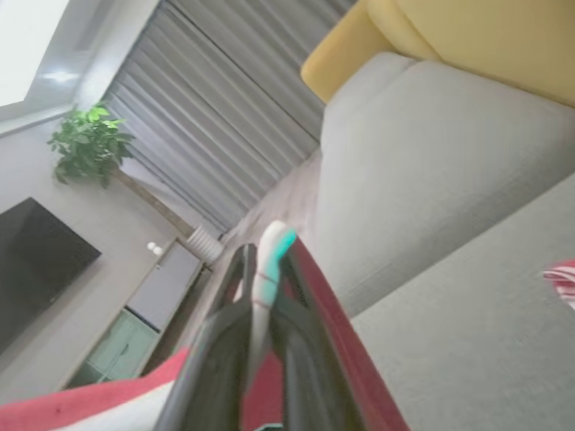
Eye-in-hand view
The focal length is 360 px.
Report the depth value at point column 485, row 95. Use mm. 765 millimetres.
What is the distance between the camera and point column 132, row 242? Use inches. 128.5 inches.
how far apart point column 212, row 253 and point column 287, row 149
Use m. 1.338 metres.
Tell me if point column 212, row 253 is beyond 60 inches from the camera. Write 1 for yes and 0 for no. 1
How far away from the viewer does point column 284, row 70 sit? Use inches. 139.8 inches.
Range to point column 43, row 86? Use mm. 3262 millimetres.
